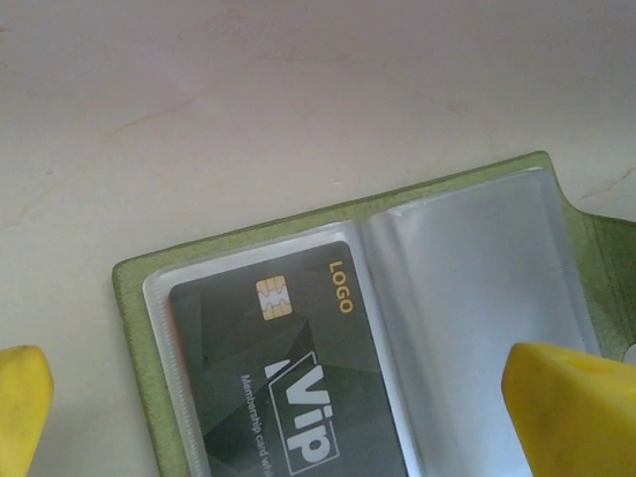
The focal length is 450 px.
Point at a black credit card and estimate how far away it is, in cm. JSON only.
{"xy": [275, 338], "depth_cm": 12.6}
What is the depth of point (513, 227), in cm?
15.8
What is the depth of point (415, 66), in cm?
16.2
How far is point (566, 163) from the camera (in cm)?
17.1
